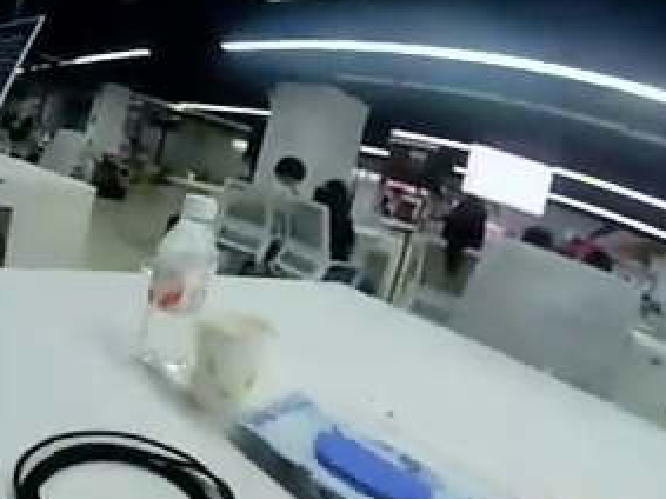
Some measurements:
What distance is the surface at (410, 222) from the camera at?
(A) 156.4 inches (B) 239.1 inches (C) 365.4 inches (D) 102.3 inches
(A) 156.4 inches
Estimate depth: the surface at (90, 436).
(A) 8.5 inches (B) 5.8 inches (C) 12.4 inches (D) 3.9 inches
(C) 12.4 inches
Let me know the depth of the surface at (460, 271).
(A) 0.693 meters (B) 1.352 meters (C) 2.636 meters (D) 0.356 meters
(C) 2.636 meters
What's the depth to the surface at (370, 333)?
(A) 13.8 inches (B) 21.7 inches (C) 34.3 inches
(C) 34.3 inches
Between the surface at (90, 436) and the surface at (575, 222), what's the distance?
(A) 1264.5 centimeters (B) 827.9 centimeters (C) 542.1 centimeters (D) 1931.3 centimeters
(C) 542.1 centimeters
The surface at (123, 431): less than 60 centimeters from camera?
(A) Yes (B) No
(A) Yes
